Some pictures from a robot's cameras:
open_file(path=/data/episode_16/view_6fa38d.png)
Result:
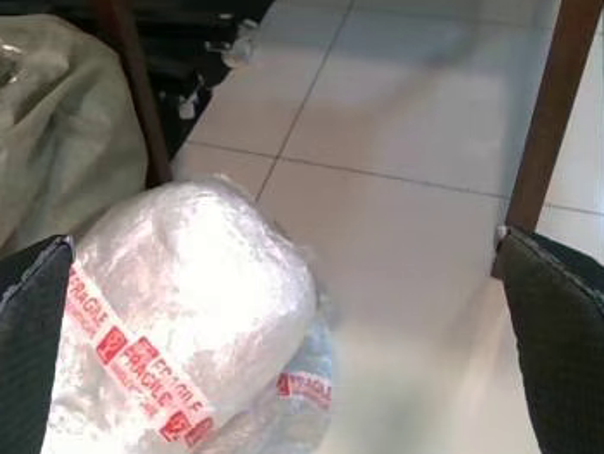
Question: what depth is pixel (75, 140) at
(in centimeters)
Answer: I'd estimate 80.2 centimetres.

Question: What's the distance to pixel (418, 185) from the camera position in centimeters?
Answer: Roughly 119.4 centimetres from the viewpoint.

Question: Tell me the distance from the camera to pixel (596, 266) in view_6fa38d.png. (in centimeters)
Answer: Depth: 10.2 centimetres.

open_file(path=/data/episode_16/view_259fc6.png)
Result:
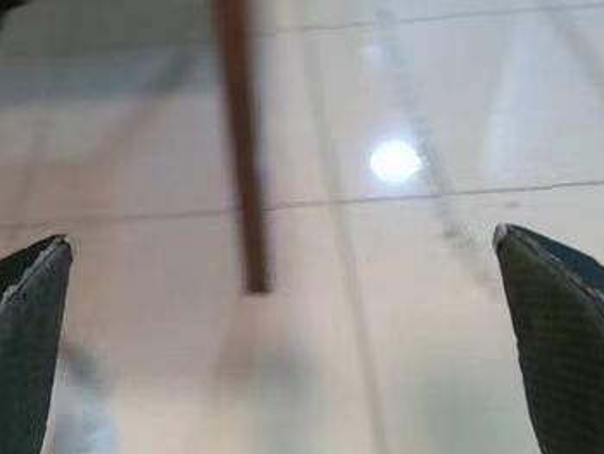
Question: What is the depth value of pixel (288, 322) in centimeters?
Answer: That's 100.7 centimetres.

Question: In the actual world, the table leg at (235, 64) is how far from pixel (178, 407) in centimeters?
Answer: It comes to 44.7 centimetres.

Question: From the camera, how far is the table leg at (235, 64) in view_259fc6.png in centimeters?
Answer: It's 74.8 centimetres away.

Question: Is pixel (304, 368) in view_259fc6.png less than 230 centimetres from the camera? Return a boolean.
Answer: True

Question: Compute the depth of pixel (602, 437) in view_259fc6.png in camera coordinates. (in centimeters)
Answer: Maybe 8.7 centimetres.

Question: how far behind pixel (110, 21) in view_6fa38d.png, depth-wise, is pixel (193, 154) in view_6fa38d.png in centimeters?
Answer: Pixel (193, 154) in view_6fa38d.png is 32.0 centimetres farther back.

